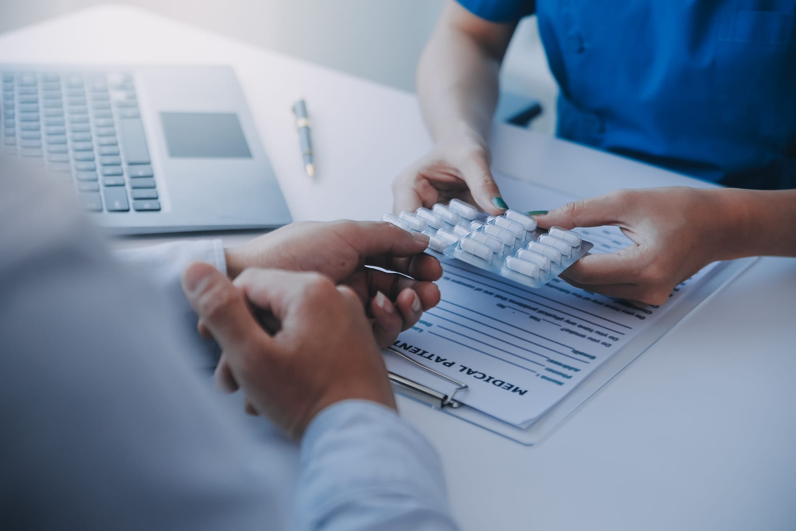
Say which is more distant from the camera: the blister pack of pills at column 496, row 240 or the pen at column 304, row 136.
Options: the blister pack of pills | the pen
the pen
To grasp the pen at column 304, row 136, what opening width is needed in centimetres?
1.0 centimetres
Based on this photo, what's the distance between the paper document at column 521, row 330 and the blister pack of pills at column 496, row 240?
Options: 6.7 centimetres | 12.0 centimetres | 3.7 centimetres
6.7 centimetres
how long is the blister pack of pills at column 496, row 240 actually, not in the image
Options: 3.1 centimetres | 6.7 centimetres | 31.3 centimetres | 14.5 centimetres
14.5 centimetres
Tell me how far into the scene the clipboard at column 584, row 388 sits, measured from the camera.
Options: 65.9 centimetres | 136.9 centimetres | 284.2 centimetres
65.9 centimetres
